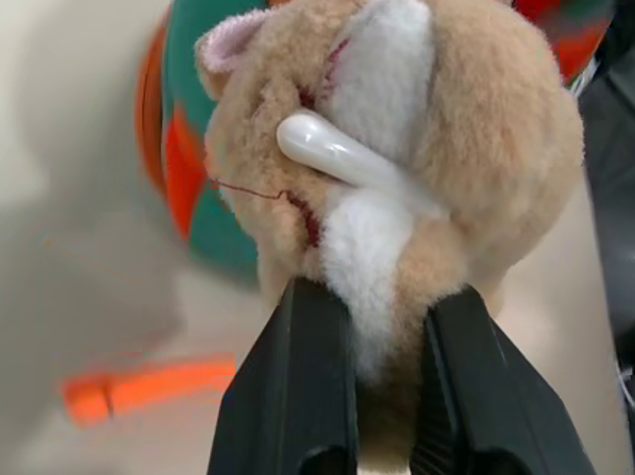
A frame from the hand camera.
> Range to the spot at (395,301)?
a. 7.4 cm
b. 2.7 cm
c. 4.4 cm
a
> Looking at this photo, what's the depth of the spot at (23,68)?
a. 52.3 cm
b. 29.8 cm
b
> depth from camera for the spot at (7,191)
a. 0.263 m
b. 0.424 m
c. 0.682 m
a
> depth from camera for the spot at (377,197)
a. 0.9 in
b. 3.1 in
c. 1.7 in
b
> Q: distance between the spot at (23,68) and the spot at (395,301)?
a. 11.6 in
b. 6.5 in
a
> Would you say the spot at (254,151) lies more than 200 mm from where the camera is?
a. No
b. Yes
a
